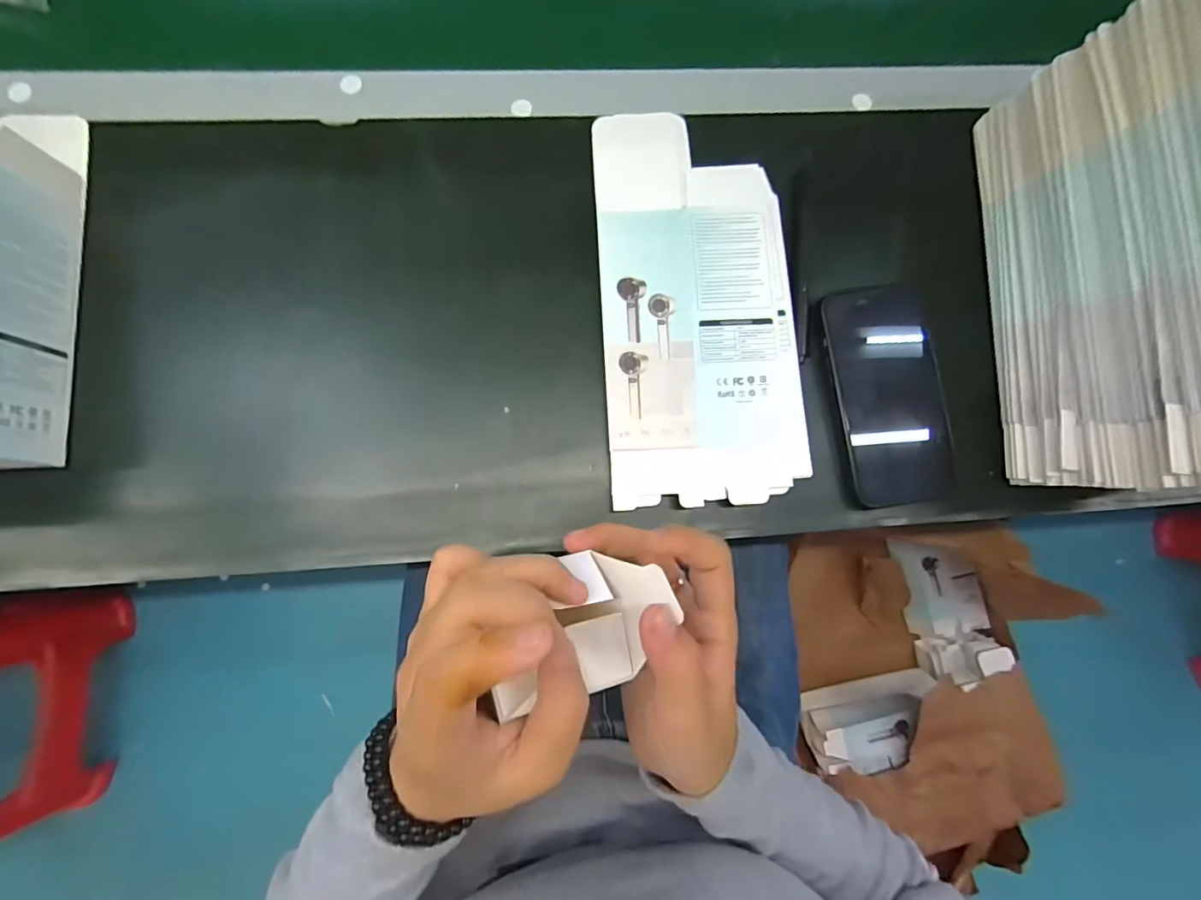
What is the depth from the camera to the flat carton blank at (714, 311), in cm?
33.9
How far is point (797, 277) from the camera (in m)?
0.353
